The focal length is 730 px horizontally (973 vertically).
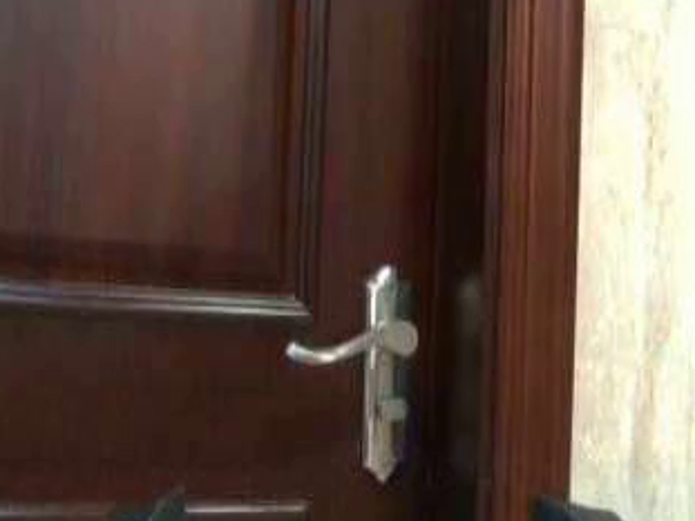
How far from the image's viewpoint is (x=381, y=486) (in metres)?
0.676

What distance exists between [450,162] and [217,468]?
296 mm

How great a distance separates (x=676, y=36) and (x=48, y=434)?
0.604m

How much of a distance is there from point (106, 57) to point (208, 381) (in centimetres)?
23.0

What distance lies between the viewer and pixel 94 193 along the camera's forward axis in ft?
2.029

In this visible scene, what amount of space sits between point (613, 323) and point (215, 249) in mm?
348

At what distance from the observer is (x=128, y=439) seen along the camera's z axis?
24.43 inches

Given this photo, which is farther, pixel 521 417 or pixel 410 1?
pixel 410 1

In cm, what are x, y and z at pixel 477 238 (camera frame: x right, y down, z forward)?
(11.2, -1.4, 63.4)

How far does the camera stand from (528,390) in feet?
1.936

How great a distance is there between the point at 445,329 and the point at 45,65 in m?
0.391

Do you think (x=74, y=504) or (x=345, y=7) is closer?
(x=74, y=504)

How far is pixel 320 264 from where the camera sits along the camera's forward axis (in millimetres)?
668

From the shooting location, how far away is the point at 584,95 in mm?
630

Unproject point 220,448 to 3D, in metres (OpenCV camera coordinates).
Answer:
(-0.112, 0.124, 0.640)

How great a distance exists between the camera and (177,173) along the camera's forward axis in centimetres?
63.9

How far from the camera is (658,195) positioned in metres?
0.648

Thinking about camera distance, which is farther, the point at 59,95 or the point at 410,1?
the point at 410,1

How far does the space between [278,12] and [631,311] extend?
0.371 m

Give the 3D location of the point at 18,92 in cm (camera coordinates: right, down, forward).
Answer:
(-27.7, -10.6, 60.7)

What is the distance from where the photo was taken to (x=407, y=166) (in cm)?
69.7
